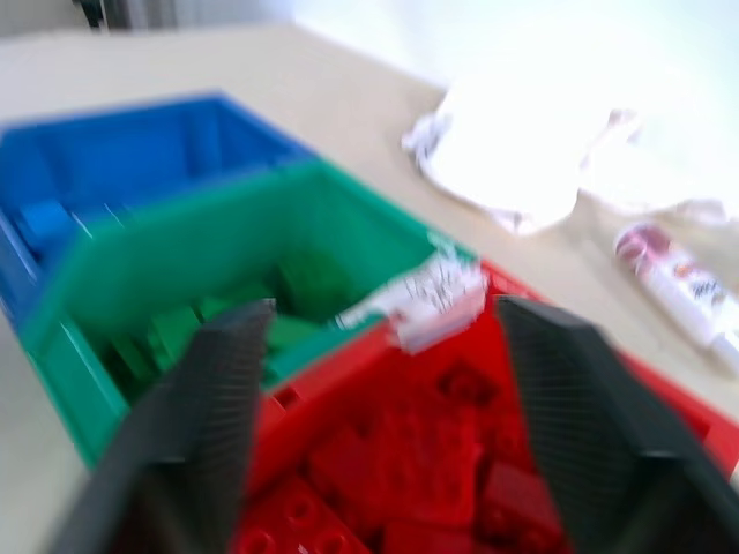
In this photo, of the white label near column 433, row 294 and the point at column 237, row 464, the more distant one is the white label near column 433, row 294.
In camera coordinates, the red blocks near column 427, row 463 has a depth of 18 centimetres.
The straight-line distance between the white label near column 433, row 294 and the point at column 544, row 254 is 24 centimetres.
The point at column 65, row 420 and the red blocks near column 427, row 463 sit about 15 centimetres from each other.
